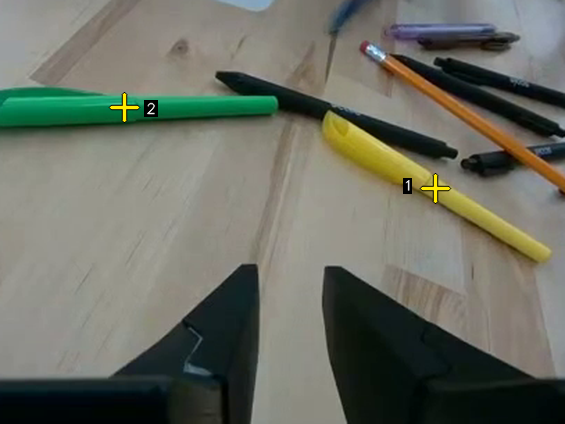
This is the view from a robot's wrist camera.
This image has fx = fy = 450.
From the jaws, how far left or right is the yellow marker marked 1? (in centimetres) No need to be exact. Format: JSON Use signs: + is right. {"right_cm": 9}
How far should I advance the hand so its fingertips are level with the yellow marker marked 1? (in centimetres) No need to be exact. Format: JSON {"result_cm": 13}
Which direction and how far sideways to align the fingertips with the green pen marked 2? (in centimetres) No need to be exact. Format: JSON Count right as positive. {"right_cm": -7}
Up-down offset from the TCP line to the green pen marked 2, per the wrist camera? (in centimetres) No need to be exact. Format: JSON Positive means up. {"up_cm": 3}
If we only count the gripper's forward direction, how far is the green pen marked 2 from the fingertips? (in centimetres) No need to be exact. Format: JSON {"result_cm": 10}
